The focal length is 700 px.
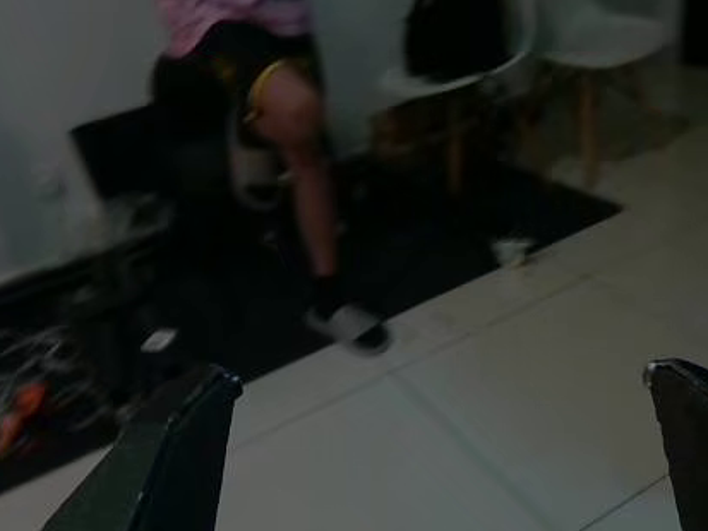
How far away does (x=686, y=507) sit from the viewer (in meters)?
0.095

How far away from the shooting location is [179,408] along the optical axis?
0.086 meters

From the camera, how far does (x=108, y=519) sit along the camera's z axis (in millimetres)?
71

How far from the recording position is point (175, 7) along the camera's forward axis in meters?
1.367

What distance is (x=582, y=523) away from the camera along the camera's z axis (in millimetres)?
1077

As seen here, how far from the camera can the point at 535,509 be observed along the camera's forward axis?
3.669 ft

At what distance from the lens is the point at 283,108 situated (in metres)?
1.287
